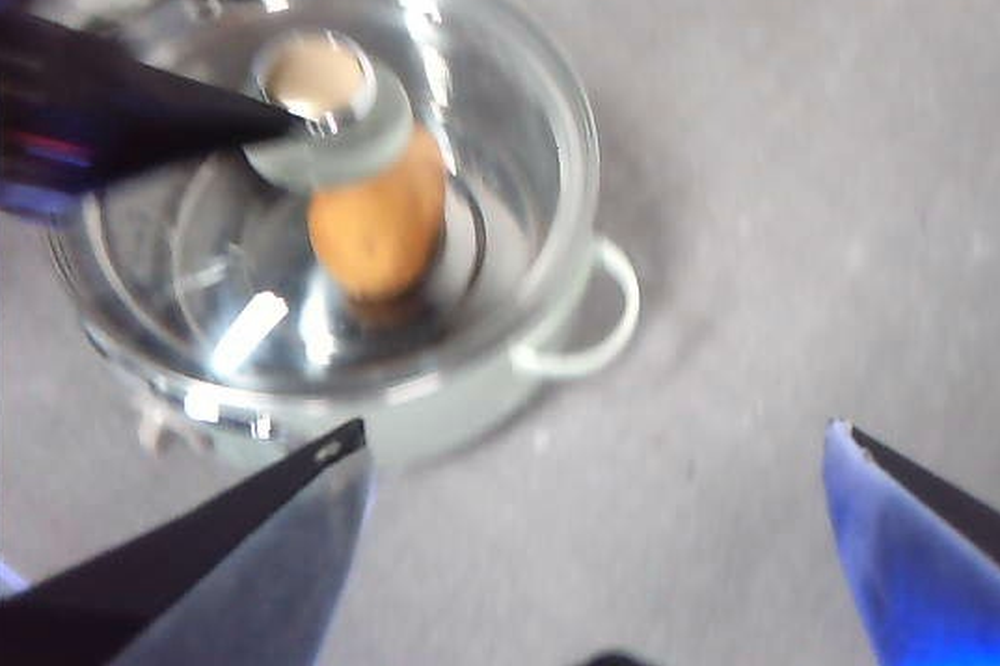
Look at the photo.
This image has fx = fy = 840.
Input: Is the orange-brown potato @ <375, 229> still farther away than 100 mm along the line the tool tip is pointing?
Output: yes
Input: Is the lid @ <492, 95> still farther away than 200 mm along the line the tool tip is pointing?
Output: yes
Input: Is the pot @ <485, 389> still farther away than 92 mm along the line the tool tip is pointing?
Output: yes
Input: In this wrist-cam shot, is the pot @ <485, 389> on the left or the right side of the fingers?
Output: left
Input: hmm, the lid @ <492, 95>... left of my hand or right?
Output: left
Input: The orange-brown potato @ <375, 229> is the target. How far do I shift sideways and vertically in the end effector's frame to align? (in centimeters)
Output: 10.8 cm left, 5.2 cm down
